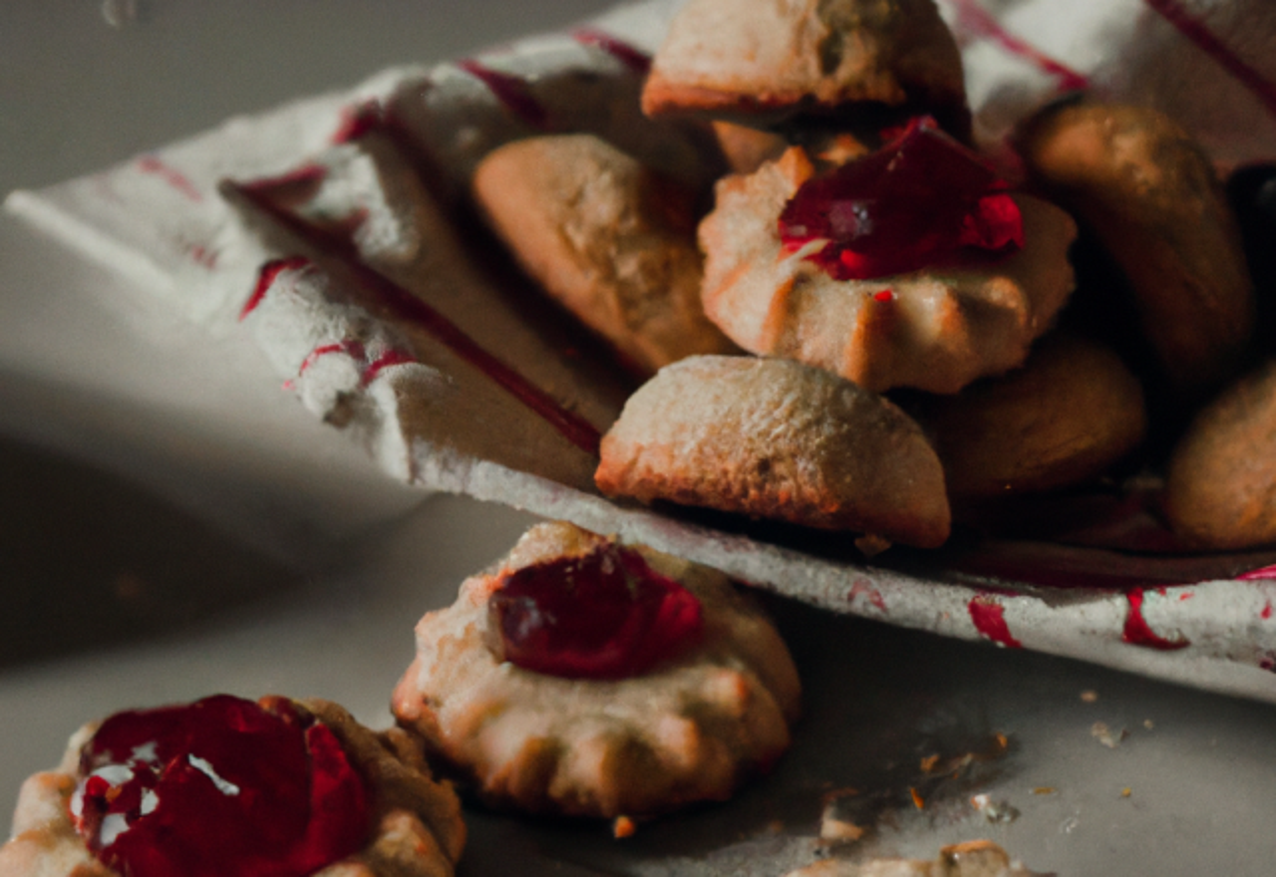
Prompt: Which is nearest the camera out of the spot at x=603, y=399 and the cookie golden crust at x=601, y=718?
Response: The cookie golden crust at x=601, y=718

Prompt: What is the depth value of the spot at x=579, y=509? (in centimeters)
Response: Approximately 19.2 centimeters

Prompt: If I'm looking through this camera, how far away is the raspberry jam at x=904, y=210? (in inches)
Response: Approximately 7.9 inches

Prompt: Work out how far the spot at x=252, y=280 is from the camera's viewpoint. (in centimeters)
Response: Approximately 22.2 centimeters

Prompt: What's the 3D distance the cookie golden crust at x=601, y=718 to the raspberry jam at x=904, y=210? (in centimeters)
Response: Approximately 7.2 centimeters

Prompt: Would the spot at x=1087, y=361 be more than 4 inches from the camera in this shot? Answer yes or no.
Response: Yes

